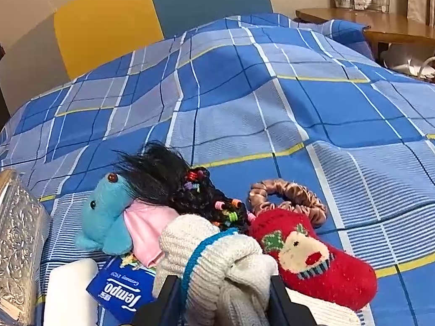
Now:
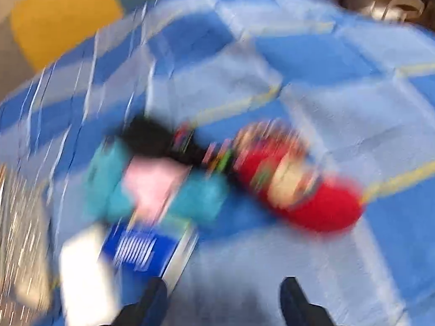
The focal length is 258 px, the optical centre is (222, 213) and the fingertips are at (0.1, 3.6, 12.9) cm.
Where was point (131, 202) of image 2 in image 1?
[127, 243]
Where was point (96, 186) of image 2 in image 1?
[94, 217]
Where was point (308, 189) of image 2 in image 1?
[320, 260]
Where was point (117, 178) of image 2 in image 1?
[116, 215]
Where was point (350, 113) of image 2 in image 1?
[375, 178]
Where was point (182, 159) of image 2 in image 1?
[187, 208]
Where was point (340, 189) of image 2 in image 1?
[354, 262]
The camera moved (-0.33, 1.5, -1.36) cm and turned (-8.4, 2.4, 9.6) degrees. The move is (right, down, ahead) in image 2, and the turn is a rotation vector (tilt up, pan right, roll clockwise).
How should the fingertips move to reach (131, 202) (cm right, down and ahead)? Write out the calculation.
Same point in image 1: (127, 243)
Lens distortion: too large to triangulate
Depth ~ 21.1 cm
Right of the camera ~ -7.8 cm
Down from the camera ~ -0.9 cm
Offset = (right, down, depth) - fingertips = (-7.8, -0.9, 21.1) - (0.1, 3.6, 12.9) = (-7.9, -4.5, 8.2) cm
Between the fingers? no
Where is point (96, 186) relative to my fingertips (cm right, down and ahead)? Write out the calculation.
Same point in image 1: (94, 217)
Lens distortion: too large to triangulate
Depth ~ 21.5 cm
Right of the camera ~ -11.6 cm
Down from the camera ~ -2.5 cm
Offset = (right, down, depth) - fingertips = (-11.6, -2.5, 21.5) - (0.1, 3.6, 12.9) = (-11.7, -6.1, 8.6) cm
Between the fingers? no
